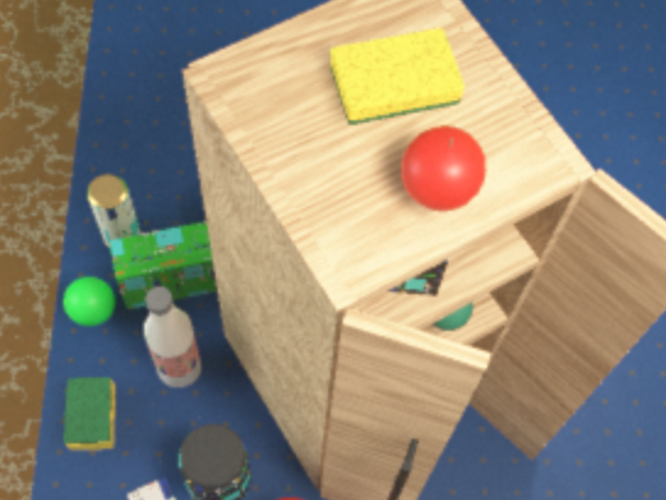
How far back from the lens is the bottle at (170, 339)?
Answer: 4.0 ft or so.
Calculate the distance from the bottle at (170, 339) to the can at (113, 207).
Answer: It's about 0.7 ft.
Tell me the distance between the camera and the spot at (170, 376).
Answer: 4.3 ft, roughly.
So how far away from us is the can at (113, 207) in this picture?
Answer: Roughly 4.3 ft from the viewpoint.
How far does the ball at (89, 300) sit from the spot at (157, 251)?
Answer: About 0.4 ft, straight-line.
